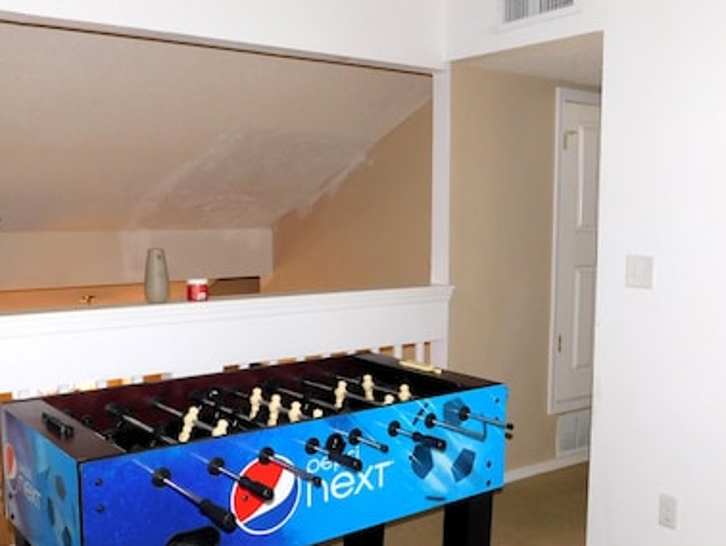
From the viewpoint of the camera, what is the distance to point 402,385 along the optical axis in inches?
108

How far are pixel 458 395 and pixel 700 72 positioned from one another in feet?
4.72

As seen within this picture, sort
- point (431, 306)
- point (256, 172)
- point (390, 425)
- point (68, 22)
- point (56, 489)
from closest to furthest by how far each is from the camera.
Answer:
point (56, 489), point (390, 425), point (68, 22), point (431, 306), point (256, 172)

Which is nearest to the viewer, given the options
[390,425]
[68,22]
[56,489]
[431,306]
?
[56,489]

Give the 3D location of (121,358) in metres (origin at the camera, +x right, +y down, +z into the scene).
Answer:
(-0.92, 0.33, 3.09)

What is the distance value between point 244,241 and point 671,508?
3.34 meters

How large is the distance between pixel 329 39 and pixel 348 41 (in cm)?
10

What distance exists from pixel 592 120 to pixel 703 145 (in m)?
1.77

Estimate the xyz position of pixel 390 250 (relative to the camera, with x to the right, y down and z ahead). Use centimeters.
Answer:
(16, -12, 462)

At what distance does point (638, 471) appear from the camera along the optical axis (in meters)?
3.11

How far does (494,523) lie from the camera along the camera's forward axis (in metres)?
3.71

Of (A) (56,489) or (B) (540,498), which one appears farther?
(B) (540,498)

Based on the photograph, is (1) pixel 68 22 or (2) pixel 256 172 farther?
(2) pixel 256 172

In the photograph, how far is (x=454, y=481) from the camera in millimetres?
2568

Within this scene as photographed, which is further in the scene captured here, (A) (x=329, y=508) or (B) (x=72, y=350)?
(B) (x=72, y=350)

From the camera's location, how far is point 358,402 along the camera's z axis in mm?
2603

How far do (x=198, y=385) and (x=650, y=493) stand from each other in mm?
1760

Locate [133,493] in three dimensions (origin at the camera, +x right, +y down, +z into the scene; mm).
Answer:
(-552, 529, 1938)

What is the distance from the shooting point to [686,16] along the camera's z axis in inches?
113

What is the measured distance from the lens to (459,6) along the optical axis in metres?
3.80

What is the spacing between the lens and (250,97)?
4.07 m

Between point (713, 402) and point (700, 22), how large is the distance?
134cm

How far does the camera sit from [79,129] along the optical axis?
12.6ft
